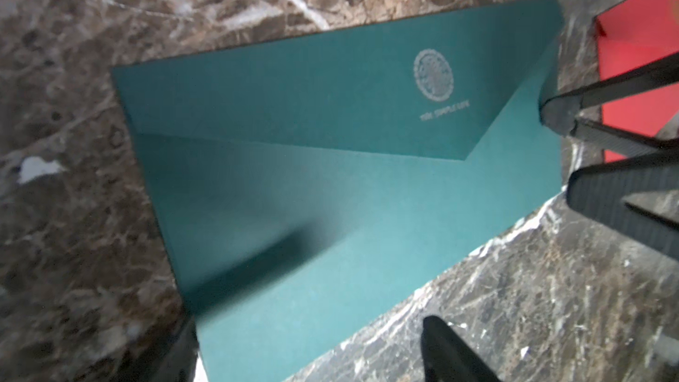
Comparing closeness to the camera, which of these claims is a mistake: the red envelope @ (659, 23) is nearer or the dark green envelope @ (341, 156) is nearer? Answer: the red envelope is nearer
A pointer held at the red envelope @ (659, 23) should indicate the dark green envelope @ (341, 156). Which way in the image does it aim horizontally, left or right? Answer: left
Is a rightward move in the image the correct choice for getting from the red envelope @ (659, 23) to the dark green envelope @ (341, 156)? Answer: no
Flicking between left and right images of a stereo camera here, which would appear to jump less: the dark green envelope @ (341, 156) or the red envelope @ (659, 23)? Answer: the red envelope
